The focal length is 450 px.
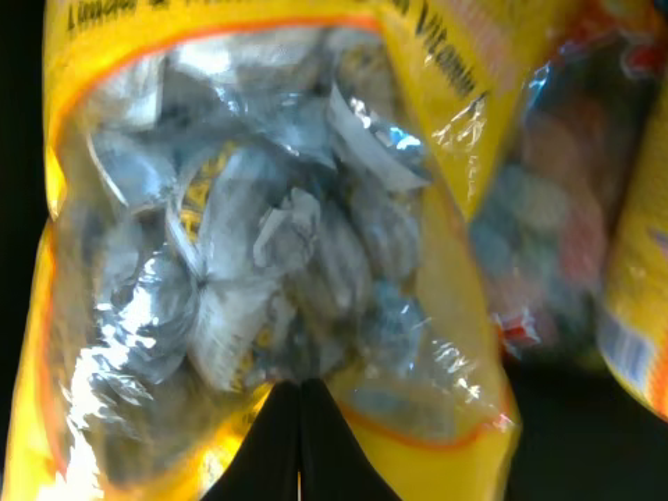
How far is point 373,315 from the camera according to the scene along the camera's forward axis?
99 millimetres

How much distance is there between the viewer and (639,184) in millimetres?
103

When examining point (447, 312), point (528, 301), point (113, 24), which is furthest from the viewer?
point (528, 301)

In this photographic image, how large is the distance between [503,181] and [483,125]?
0.019 m

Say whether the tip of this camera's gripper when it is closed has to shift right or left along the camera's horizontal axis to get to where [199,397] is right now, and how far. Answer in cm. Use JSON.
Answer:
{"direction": "left", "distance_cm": 2.0}

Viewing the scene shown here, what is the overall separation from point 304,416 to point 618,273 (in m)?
0.080

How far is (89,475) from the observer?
0.295 ft

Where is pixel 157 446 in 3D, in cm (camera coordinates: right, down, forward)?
(-3.7, 4.1, 9.2)

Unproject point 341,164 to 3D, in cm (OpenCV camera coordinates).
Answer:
(0.1, -1.8, 9.7)

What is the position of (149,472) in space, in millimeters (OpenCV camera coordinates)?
(-39, 47, 91)

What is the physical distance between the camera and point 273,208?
3.63 inches

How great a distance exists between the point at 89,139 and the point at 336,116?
1.98 inches

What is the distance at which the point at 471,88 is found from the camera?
0.099 meters

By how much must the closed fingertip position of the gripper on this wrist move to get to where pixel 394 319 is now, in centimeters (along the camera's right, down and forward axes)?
(2.2, -1.9, 0.6)

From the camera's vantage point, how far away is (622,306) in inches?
4.22

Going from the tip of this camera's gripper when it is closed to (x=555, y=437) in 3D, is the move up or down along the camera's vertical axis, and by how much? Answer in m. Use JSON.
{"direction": "down", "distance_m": 0.021}

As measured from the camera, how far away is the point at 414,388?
3.95 inches

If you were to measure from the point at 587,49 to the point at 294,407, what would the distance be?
100 mm

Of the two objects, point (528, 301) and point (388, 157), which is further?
point (528, 301)

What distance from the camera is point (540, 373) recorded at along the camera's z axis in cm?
14.3

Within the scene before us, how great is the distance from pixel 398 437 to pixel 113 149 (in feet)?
0.278

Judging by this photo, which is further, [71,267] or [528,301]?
[528,301]

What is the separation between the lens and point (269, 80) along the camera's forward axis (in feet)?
0.298

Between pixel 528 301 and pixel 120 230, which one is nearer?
pixel 120 230

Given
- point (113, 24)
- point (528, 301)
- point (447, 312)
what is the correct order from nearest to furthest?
point (113, 24) < point (447, 312) < point (528, 301)

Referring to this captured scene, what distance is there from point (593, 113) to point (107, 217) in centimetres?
11.0

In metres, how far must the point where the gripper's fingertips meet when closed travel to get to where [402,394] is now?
0.024
